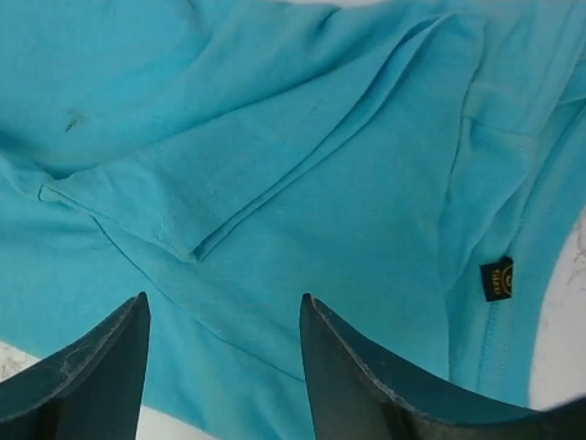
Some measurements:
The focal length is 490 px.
If a pan meant to centre the teal cloth at <64, 139> went the wrong way, which edge of the view would the teal cloth at <64, 139> drift toward, right or left?
Left
Which side of the image has the teal cloth at <64, 139> in it, left or right?
Left
